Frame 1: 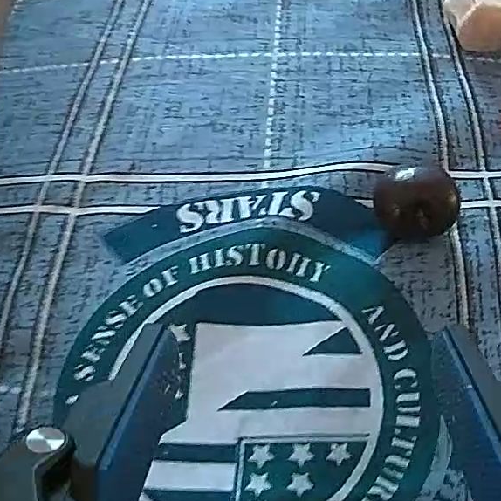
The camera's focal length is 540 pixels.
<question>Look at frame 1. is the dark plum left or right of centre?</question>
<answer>right</answer>
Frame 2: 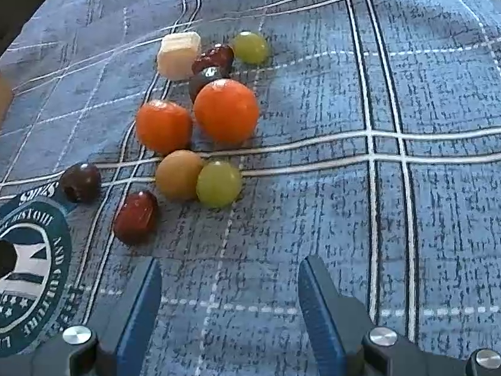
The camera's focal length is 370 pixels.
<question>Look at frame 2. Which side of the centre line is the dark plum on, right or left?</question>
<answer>left</answer>
